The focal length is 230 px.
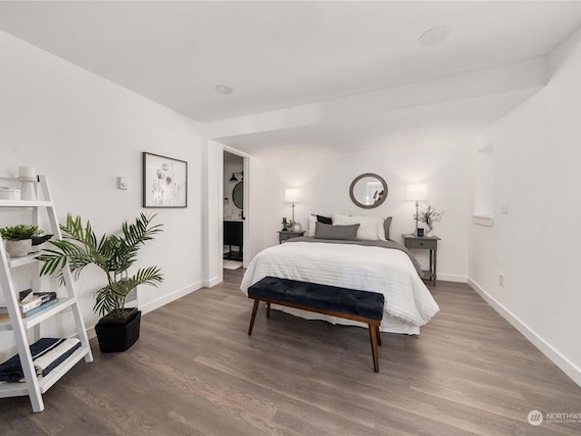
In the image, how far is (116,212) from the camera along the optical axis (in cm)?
225

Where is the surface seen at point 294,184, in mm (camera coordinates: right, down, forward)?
(55, -681, 4760)

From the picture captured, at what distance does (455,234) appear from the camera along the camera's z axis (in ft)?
12.8

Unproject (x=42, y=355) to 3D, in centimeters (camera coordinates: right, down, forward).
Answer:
(-163, 90, 143)

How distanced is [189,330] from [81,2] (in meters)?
2.55

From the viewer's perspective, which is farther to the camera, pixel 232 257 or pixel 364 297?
pixel 232 257

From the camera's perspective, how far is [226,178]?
5716 millimetres

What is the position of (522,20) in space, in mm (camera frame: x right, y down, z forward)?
(1518, -1301, 1650)

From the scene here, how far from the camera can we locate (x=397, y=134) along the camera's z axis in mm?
3267

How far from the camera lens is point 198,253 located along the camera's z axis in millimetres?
3324

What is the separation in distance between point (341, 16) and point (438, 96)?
133cm

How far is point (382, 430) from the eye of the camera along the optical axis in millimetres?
1271

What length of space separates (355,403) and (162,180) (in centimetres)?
279

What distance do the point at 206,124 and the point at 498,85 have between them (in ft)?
10.6

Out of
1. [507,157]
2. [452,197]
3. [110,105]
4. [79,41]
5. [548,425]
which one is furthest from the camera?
[452,197]

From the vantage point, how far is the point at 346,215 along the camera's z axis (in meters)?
4.11

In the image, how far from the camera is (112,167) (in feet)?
7.20

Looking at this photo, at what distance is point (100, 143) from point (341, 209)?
3.65 meters

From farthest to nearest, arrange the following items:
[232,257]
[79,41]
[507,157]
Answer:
[232,257]
[507,157]
[79,41]

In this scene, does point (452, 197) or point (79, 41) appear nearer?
point (79, 41)

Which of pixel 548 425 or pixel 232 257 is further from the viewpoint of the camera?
pixel 232 257

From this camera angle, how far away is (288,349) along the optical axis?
1.96 metres

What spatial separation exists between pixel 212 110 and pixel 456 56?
2497mm
